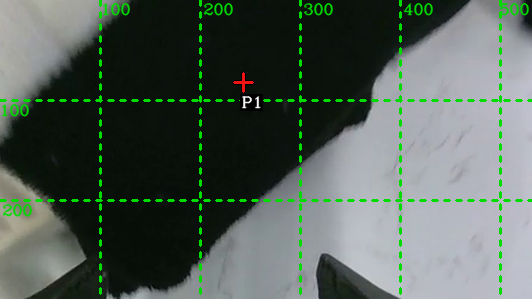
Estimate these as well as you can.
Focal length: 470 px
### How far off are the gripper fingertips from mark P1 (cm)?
6.7 centimetres

